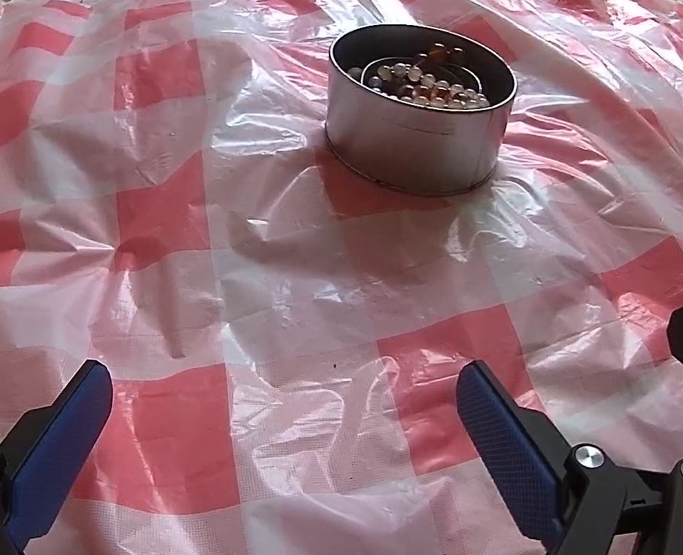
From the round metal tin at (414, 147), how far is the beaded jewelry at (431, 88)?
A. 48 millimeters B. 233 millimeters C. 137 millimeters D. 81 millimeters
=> A
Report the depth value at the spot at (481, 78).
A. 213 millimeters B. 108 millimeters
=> A
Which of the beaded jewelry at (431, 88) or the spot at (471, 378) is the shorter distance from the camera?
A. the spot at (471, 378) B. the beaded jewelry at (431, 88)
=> A
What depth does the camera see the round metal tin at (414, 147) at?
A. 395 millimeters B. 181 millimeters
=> B
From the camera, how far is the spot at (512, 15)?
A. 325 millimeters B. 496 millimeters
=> A
